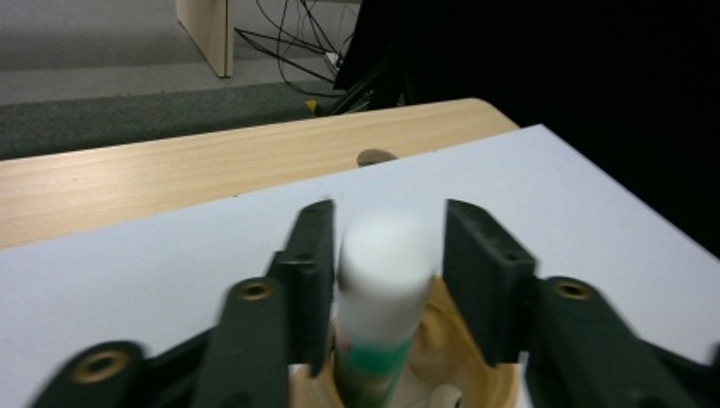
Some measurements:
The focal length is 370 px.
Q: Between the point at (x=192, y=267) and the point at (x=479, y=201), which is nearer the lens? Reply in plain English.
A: The point at (x=192, y=267), it seems.
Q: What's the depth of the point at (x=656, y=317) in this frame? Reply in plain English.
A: 11.3 in or so.
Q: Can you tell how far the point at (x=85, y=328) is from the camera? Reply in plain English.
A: About 7.1 in from the camera.
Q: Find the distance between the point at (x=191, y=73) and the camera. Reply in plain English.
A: It's 61.1 in away.
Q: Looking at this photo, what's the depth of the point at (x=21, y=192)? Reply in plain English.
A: The camera is 9.5 in from the point at (x=21, y=192).
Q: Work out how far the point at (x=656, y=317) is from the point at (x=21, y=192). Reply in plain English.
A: Approximately 18.5 in.
